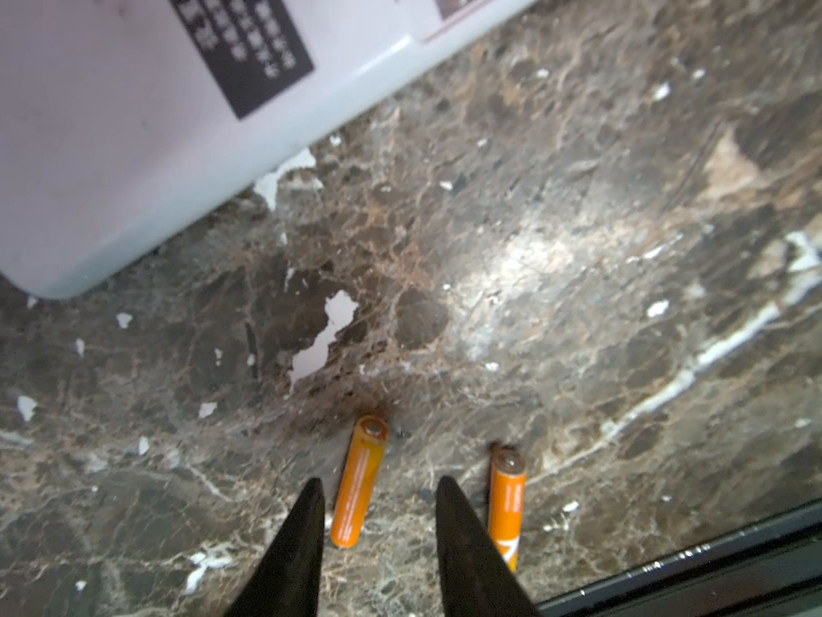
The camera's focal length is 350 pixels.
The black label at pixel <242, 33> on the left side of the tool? Yes
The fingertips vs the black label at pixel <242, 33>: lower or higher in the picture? Lower
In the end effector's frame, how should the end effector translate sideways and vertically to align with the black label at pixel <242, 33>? Left 0.9 inches, then up 3.9 inches
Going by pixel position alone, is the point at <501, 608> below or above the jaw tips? Below
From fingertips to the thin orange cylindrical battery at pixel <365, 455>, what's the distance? 0.4 inches
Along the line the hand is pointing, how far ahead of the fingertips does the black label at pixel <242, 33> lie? 0.5 inches
